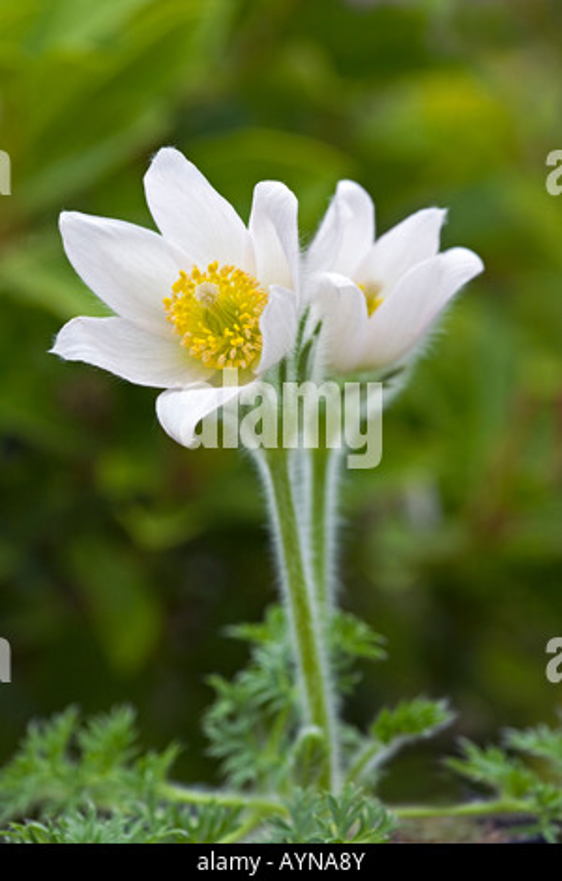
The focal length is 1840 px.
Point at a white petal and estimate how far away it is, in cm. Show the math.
Pixel: (128, 353)
Edges: (59, 334), (207, 375)
Size in pixels = sqrt((207 - 59)^2 + (375 - 334)^2) = 154 px
Real size ≈ 3.5 cm
Distance from the camera = focal length * real size / size in pixels = 1840 * 3.5 / 154 = 41.8 cm
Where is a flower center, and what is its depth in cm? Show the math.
Pixel: (218, 315)
Edges: (193, 267), (248, 366)
Size in pixels = sqrt((248 - 193)^2 + (366 - 267)^2) = 113 px
Real size ≈ 2.6 cm
Distance from the camera = focal length * real size / size in pixels = 1840 * 2.6 / 113 = 42.3 cm
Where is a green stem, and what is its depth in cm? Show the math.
Pixel: (300, 606)
Edges: (274, 452), (334, 786)
Size in pixels = sqrt((334 - 274)^2 + (786 - 452)^2) = 339 px
Real size ≈ 8.2 cm
Distance from the camera = focal length * real size / size in pixels = 1840 * 8.2 / 339 = 44.5 cm
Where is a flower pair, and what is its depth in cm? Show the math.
Pixel: (248, 287)
Edges: (60, 332), (480, 268)
Size in pixels = sqrt((480 - 60)^2 + (332 - 268)^2) = 425 px
Real size ≈ 9.7 cm
Distance from the camera = focal length * real size / size in pixels = 1840 * 9.7 / 425 = 42.0 cm
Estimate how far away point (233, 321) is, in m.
0.42
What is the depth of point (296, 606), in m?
0.45
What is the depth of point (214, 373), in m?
0.43
